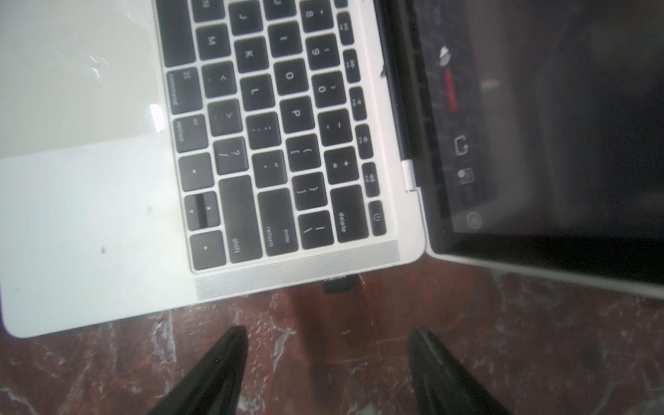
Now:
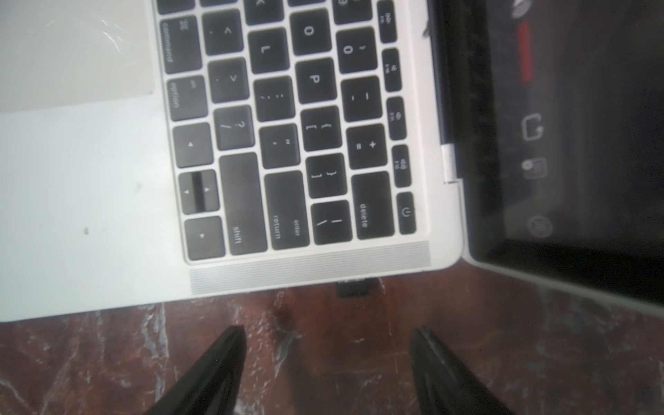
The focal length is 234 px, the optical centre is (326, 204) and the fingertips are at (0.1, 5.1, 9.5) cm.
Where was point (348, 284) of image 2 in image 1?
[332, 282]
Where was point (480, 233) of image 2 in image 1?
[438, 231]
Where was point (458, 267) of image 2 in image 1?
[422, 260]
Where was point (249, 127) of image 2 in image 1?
[243, 154]
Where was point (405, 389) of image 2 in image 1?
[389, 373]
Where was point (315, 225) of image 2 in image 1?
[302, 233]
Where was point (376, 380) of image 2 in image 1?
[362, 367]
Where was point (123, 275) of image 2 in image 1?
[136, 287]
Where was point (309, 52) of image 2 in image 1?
[291, 92]
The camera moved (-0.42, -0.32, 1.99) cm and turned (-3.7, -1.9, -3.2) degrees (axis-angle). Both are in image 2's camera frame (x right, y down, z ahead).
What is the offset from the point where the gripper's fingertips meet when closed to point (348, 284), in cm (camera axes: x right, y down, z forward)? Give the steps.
Match in image 1: (332, 282)
Lens distortion: small
Corrected for the turn = (332, 282) rotated by (3.7, 1.9, 3.2) degrees = (336, 266)
Parallax in y = 266 - 284 = -18 px
Pixels from centre = 266 - 204 = 62 px
Depth = (focal length * move down - pixels from centre * move ahead) / parallax = (234 * (-0.32) - 62 * 1.99) / (-18) = (-74.88 - 123.38) / (-18) = -198.26 / (-18) = 11.0 cm
Right of the camera: about 1.0 cm
Down from the camera: about 3.5 cm
Offset = (right, down, depth) - fingertips = (1.0, 3.5, 11.0) - (0.1, 5.1, 9.5) = (0.9, -1.6, 1.5) cm
Between the fingers? no
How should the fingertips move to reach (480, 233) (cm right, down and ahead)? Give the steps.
Match in image 1: (438, 231)
Lens distortion: small
Corrected for the turn = (438, 231) rotated by (3.7, 1.9, 3.2) degrees = (446, 223)
Parallax in x = 446 - 480 = -34 px
Pixels from centre = 446 - 326 = 120 px
Depth = (focal length * move right - pixels from centre * move ahead) / parallax = (234 * (-0.42) - 120 * 1.99) / (-34) = (-98.28 - 238.8) / (-34) = -337.08 / (-34) = 9.9 cm
Right of the camera = (x - centre x) * depth / focal length = (480 - 326) * 9.9 / 234 = 6.5 cm
Down from the camera = (y - centre y) * depth / focal length = (233 - 204) * 9.9 / 234 = 1.2 cm
Offset = (right, down, depth) - fingertips = (6.5, 1.2, 9.9) - (0.1, 5.1, 9.5) = (6.4, -3.9, 0.4) cm
Between the fingers? no
